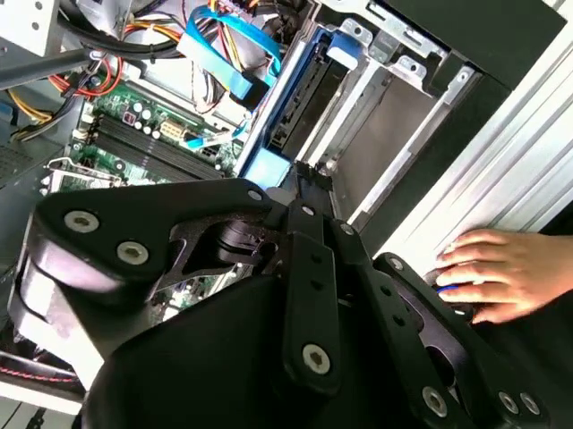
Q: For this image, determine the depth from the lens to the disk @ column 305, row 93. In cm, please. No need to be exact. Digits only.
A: 20
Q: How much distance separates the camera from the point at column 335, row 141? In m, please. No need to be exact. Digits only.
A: 0.37
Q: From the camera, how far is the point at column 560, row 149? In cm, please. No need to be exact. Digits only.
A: 37
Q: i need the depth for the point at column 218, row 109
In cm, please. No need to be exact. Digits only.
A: 35
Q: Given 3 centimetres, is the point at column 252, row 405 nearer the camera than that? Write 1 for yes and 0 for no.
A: 0
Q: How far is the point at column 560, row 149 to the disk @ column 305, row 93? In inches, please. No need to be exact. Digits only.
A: 13
